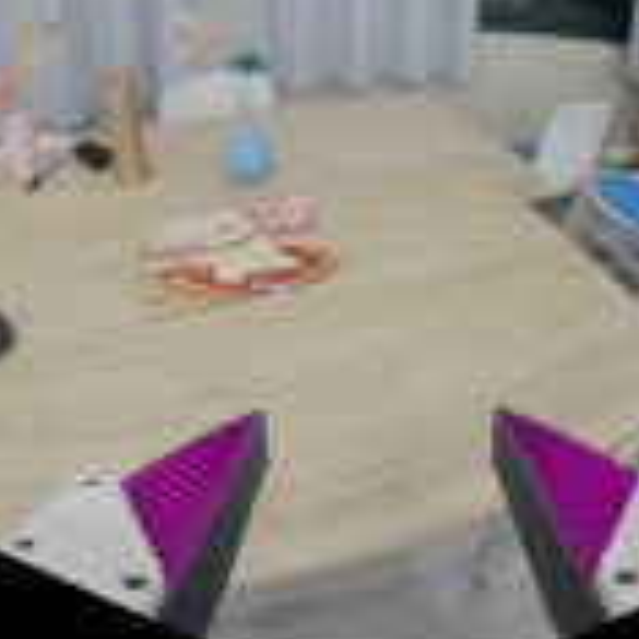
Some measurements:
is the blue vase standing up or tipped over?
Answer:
Standing upright
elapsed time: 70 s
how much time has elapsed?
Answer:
70 s
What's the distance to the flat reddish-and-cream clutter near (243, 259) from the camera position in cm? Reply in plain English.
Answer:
Its depth is about 61.7 cm.
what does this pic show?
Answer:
A gripper with two purple-and-grey fingers in front of a light wood table holding a colourful flat printed item, a blue vase and a few other objects.
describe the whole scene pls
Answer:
A light wood table fills most of the view, with a flat printed item in red, cream and pink near the middle and a blue vase, a tan bottle, a pink vase and some dark items farther back. Pale curtains hang behind it, and there are white chairs around the table. Two purple-and-grey gripper fingers reach in from the bottom, with nothing between them.
